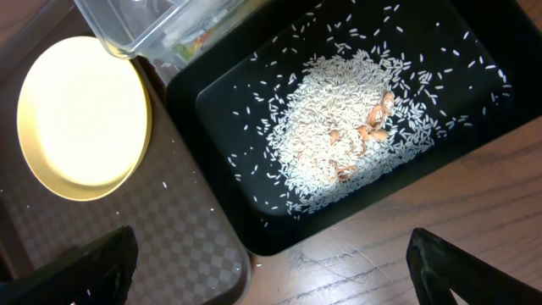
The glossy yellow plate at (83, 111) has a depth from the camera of 33 cm.
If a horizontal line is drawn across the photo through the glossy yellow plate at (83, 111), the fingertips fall below it.
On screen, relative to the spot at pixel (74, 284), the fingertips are higher.
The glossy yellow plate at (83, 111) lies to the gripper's left.
